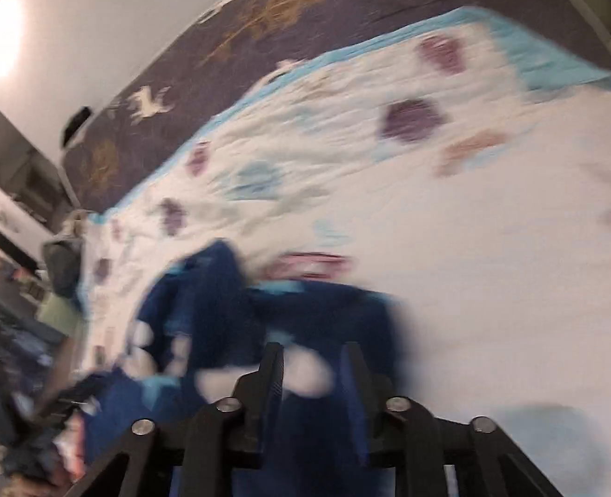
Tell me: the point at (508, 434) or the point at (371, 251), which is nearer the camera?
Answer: the point at (508, 434)
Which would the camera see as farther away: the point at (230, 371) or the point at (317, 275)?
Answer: the point at (317, 275)
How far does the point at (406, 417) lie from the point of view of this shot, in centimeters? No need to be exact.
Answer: 7cm
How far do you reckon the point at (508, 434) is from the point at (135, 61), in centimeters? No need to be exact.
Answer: 135cm
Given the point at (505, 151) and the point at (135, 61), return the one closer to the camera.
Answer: the point at (505, 151)
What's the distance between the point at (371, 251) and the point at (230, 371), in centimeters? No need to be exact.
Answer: 12cm
